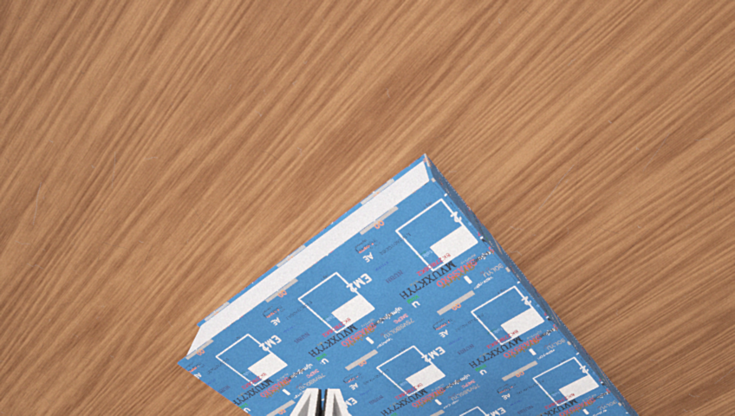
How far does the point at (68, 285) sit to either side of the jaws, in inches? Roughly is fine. 6 inches to the left
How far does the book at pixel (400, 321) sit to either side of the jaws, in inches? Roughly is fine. 1 inch to the right
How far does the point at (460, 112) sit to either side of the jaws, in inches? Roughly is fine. 2 inches to the right
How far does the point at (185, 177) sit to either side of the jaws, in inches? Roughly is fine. 3 inches to the left
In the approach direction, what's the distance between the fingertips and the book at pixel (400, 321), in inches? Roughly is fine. approximately 3 inches
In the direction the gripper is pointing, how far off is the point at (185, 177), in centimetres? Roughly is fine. approximately 11 centimetres
